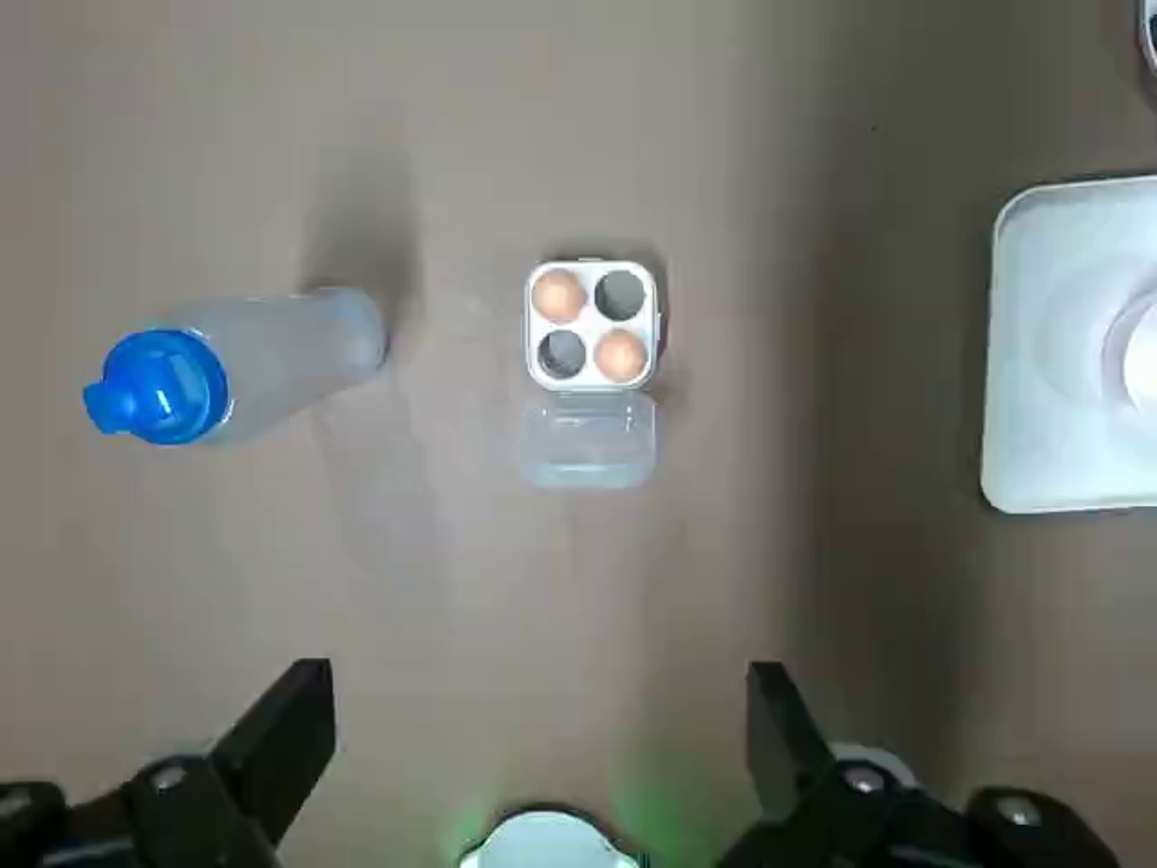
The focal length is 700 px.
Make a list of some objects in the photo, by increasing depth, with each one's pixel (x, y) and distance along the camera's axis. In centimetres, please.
clear bottle with blue cap: [212, 371]; 37.4 cm
brown egg: [557, 295]; 54.5 cm
brown egg: [620, 355]; 55.1 cm
white tray: [1069, 259]; 55.1 cm
small egg carton: [619, 301]; 56.1 cm

